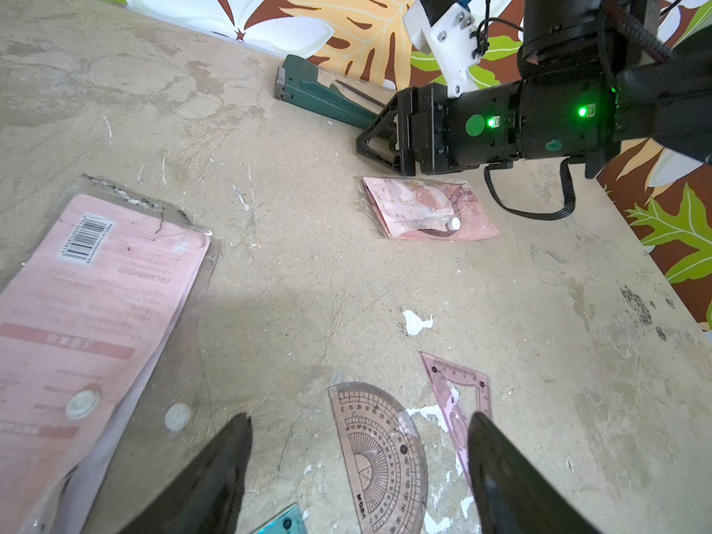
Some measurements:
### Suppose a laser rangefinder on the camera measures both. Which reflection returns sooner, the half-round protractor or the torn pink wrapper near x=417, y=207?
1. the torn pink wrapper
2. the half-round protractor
2. the half-round protractor

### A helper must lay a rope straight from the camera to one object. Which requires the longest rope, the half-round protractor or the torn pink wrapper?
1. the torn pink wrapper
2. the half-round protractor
1. the torn pink wrapper

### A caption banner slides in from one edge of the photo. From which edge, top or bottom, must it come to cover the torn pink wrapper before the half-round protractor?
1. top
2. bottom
1. top

